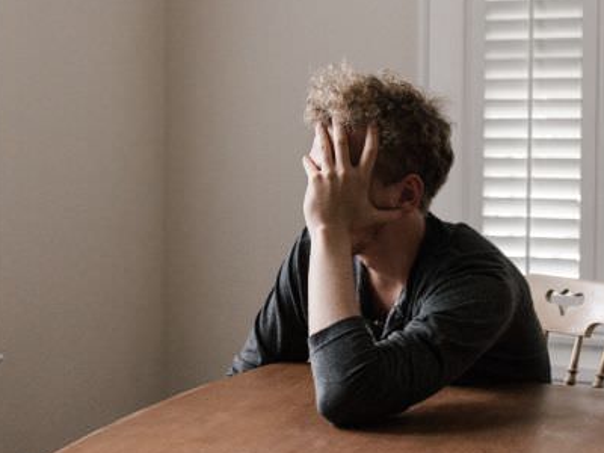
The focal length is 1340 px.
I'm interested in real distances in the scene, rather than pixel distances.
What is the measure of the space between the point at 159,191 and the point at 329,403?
246cm

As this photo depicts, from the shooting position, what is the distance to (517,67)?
3.82 m

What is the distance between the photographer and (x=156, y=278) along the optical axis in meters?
4.29

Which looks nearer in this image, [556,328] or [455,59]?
[556,328]

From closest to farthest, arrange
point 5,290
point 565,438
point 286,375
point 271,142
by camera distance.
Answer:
1. point 565,438
2. point 286,375
3. point 5,290
4. point 271,142

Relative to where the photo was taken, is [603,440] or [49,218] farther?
[49,218]

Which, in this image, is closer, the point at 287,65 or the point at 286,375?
the point at 286,375

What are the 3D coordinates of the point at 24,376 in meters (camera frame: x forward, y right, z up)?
(3.63, -0.75, -0.41)

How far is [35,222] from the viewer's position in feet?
11.9

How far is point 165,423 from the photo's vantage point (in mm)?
1919

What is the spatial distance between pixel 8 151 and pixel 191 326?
1058mm

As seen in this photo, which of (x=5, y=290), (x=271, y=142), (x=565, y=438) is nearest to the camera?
(x=565, y=438)

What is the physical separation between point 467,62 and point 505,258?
1.67 m

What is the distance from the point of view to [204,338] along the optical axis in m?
4.29

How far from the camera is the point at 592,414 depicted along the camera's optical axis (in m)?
2.04

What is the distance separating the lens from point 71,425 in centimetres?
386

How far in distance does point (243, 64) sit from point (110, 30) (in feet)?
1.47

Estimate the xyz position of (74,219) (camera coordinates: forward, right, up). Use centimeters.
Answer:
(382, -65, 2)

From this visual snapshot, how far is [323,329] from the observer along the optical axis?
6.67ft

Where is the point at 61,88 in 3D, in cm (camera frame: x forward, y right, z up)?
(372, -67, 39)

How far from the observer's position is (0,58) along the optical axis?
3423mm

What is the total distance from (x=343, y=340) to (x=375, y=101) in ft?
1.31

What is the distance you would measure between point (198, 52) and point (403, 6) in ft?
2.23
